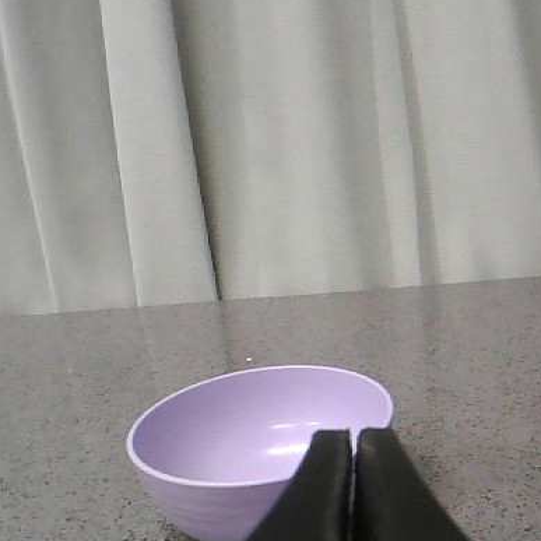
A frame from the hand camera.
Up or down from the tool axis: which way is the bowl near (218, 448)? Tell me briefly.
Go down.
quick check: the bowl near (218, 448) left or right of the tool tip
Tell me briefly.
For the bowl near (218, 448), it's left.
